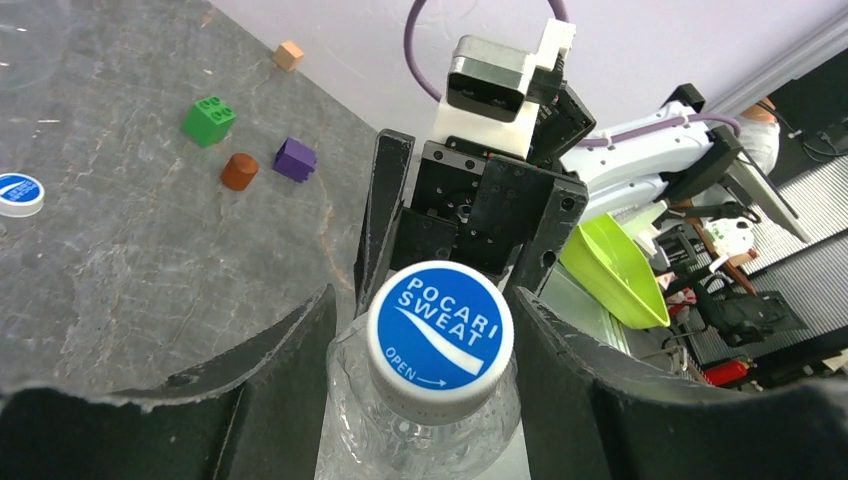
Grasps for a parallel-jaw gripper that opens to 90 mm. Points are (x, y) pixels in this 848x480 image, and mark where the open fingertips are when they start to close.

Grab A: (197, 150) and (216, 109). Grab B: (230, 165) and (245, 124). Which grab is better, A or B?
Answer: A

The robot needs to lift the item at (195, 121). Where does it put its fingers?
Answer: [[187, 109], [226, 144]]

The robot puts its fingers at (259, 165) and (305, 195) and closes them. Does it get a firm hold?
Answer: No

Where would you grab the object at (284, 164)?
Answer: [[269, 147], [313, 175]]

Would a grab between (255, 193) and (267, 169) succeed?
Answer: No

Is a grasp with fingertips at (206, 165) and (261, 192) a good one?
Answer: Yes

